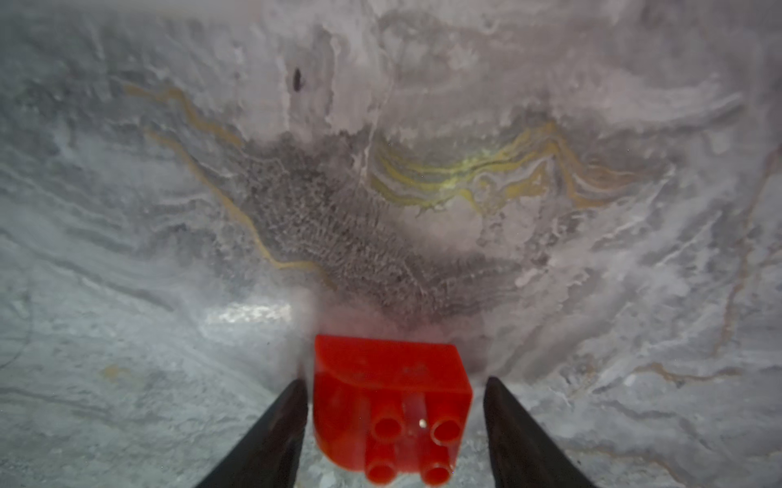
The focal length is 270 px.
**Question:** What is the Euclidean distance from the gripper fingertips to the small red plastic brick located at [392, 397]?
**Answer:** I'd put it at 0.023 metres.

